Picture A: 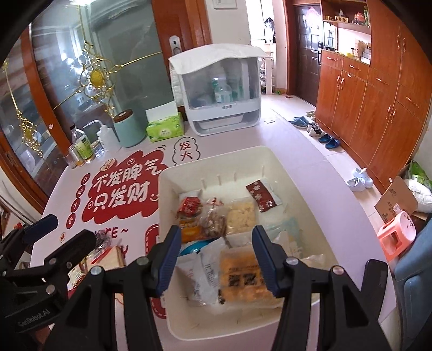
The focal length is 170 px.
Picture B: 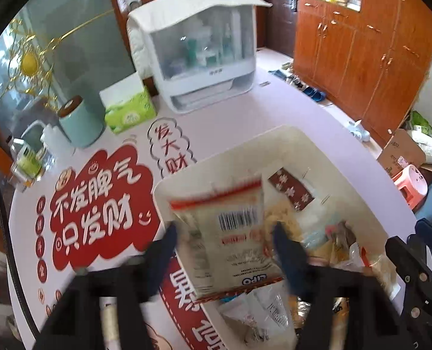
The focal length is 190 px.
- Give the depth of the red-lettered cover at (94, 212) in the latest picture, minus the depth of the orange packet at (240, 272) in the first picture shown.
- 13.6 centimeters
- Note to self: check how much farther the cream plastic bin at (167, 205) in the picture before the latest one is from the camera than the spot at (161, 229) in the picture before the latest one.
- 6.0 centimeters
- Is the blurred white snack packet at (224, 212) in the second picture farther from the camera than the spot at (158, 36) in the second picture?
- No
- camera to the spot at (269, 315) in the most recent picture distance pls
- 15.7 centimeters
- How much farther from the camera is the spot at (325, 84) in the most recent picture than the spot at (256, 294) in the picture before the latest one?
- 131.2 centimeters
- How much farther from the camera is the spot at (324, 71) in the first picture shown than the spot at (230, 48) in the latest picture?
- 88.2 centimeters
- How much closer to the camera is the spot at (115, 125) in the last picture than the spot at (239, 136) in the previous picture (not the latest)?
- 10.7 centimeters
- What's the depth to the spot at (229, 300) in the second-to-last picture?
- 17.8 centimeters
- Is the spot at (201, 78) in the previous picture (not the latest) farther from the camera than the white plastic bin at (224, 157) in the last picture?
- Yes
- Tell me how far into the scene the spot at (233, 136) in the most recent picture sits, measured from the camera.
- 38.8 centimeters
